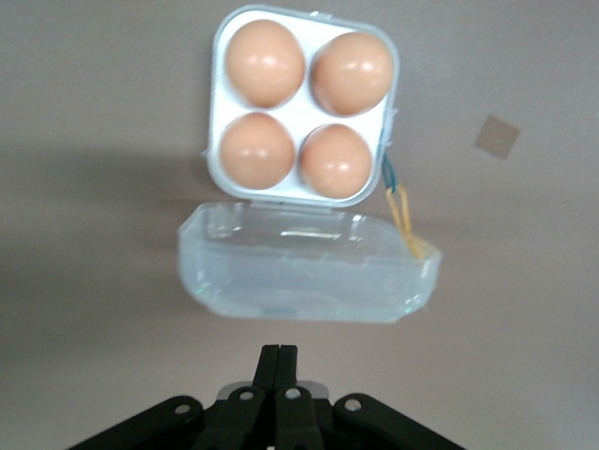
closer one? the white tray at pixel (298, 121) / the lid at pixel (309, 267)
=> the lid
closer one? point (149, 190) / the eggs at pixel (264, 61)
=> the eggs at pixel (264, 61)
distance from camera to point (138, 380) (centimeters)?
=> approximately 28.0 cm
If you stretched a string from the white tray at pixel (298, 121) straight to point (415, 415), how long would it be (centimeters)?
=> approximately 28.5 cm
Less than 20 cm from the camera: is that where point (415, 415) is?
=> no
